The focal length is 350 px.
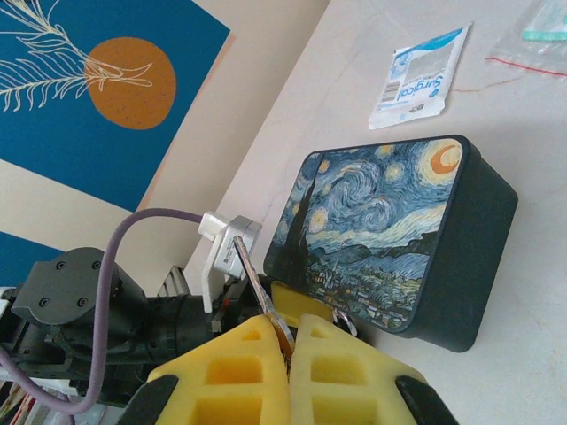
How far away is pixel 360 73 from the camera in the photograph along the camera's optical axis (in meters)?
0.481

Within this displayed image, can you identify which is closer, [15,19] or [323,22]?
[15,19]

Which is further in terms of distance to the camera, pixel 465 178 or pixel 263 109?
pixel 263 109

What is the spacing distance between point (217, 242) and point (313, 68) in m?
0.456

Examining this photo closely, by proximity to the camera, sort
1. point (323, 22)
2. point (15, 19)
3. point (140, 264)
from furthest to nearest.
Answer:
1. point (140, 264)
2. point (323, 22)
3. point (15, 19)

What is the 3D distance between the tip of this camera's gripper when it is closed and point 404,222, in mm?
150

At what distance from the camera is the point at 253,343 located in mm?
76

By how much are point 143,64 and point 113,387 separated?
21.16 inches

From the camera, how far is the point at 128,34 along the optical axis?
0.616 meters

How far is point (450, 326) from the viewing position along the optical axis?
209 mm

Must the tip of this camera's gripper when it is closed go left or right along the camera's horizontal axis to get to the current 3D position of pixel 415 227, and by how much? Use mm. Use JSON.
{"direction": "right", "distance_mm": 80}

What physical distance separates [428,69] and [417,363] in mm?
291

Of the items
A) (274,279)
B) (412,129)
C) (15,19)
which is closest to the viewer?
(274,279)

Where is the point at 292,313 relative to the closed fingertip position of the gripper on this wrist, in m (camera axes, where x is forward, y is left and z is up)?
(0.190, -0.008, -0.049)

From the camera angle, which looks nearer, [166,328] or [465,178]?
[465,178]

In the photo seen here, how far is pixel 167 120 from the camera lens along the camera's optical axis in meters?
0.682

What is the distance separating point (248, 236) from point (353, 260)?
0.080 metres

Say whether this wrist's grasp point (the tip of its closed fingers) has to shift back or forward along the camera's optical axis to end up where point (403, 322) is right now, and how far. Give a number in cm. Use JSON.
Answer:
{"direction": "forward", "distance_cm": 9.8}

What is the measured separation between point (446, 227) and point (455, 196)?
0.020 m

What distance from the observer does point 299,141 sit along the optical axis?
0.545m

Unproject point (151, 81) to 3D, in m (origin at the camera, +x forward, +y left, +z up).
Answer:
(0.652, 0.246, 0.246)

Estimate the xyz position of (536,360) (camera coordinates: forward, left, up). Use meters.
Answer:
(0.199, -0.147, -0.086)

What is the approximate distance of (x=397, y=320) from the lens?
196mm

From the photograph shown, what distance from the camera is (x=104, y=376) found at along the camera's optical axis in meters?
0.390

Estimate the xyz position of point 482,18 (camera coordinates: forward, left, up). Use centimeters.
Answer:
(34.0, -19.8, 19.2)

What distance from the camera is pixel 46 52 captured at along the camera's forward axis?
57.6cm

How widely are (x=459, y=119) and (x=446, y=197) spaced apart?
0.147m
